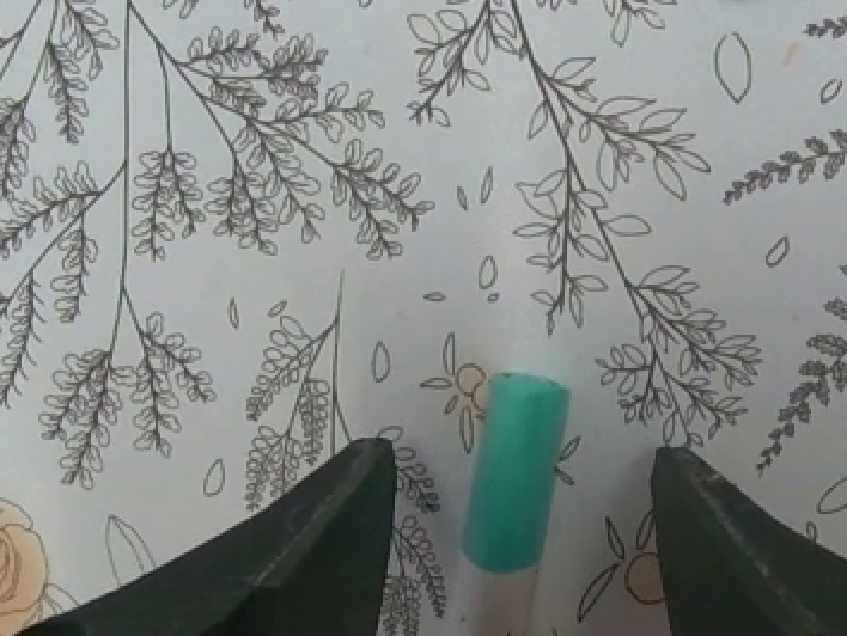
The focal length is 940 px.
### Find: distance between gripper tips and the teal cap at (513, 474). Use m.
0.002 m

